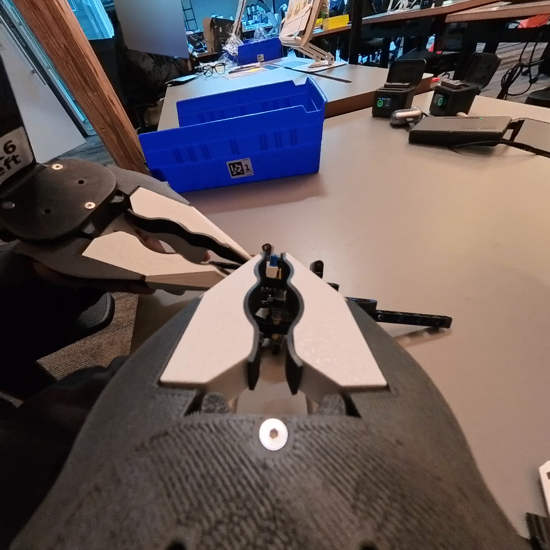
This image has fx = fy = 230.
### Tell me the depth offset from the spot at <146, 279> to the spot at <97, 142>. Use a full sentence.
Taking the spot at <146, 279> as the reference, the spot at <97, 142> is farther away by 353.3 centimetres.

### Work out how far the spot at <21, 245> is from the spot at <83, 105>. Use a full sentence.
Taking depth into account, the spot at <21, 245> and the spot at <83, 105> are 175.2 centimetres apart.

### I'd like the distance from the camera to the spot at <445, 383>. Use a full sentence.
From the viewpoint of this photo, the spot at <445, 383> is 16.2 centimetres away.

### How far is the spot at <88, 256> from where the picture was taken? Use a full sentence.
The camera is separated from the spot at <88, 256> by 14.3 centimetres.

### Estimate how far from the lens the spot at <123, 132> is. Tell me briefly.
The depth of the spot at <123, 132> is 142.6 centimetres.

### Camera distance of the spot at <21, 245>? Use a full sentence.
The range from the camera to the spot at <21, 245> is 13.8 centimetres.

### What depth does the camera see the spot at <83, 105> at? Use a full sentence.
The image puts the spot at <83, 105> at a depth of 129.6 centimetres.

